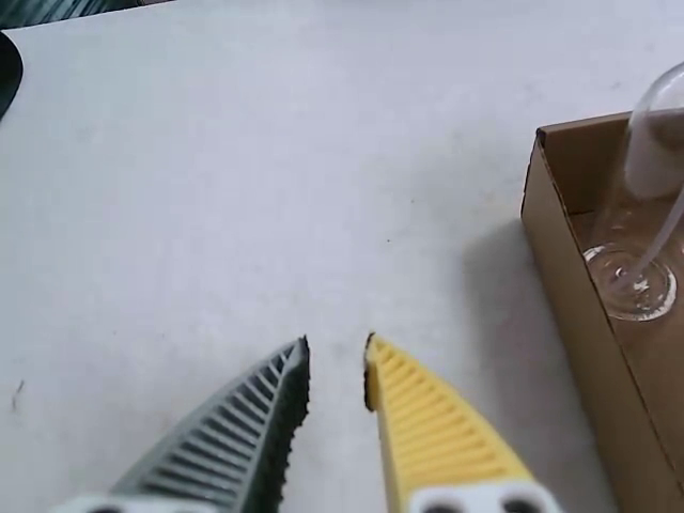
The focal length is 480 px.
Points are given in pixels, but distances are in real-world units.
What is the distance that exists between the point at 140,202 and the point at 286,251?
0.329 feet

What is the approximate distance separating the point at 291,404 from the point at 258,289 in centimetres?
13.7

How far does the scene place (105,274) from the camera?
25.7 cm

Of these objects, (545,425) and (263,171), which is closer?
(545,425)

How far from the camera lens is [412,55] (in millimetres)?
320

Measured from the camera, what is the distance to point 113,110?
33.8cm

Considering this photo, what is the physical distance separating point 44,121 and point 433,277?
0.301 metres

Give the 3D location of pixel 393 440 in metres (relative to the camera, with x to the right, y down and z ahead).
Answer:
(0.009, 0.034, 0.090)

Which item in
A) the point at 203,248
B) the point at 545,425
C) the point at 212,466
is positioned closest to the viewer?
the point at 212,466

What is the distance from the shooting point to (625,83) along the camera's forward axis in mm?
270

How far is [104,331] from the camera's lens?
0.780ft

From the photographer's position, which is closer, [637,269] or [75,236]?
[637,269]

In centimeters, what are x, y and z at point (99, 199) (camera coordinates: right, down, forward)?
(-14.6, -3.4, 29.0)

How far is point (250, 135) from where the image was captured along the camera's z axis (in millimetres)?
301

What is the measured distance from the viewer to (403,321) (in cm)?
21.9

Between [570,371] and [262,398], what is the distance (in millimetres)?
143

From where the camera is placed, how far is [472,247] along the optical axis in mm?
232

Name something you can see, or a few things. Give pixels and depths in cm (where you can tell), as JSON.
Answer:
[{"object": "box", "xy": [565, 279], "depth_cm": 17.9}, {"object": "bottle", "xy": [641, 246]}]
